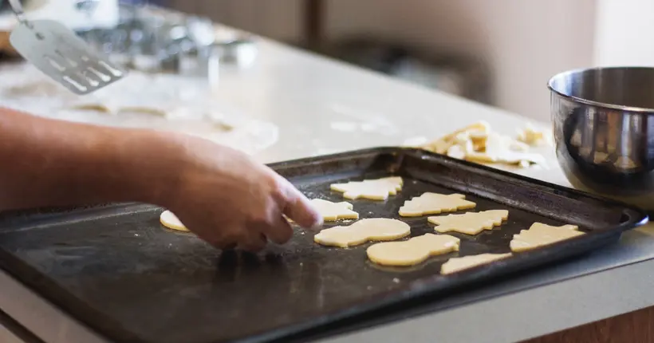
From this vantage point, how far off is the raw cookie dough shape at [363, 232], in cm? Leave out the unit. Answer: 113.9
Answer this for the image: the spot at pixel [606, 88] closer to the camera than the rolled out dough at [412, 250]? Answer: no
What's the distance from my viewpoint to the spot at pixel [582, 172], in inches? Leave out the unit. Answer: 47.7
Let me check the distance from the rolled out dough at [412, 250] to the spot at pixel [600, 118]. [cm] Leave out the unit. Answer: 20.1
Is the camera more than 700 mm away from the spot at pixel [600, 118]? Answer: yes
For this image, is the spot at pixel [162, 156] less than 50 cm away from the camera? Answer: no
